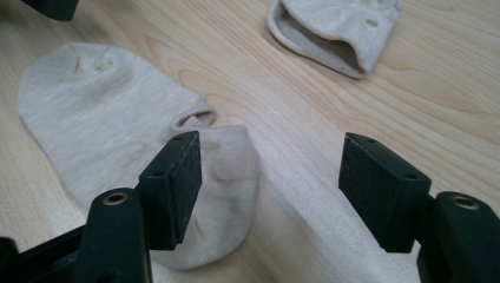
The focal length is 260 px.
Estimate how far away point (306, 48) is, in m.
0.182
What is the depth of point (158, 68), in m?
0.172
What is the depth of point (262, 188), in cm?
13.4
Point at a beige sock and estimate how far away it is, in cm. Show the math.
Location: (335, 31)
Edges: (277, 38), (387, 38)
Apparent size = 387 - 277 = 110 px
Physical size ~ 7.7 cm
Depth = focal length * physical size / apparent size = 260 * 7.7 / 110 = 18.2 cm
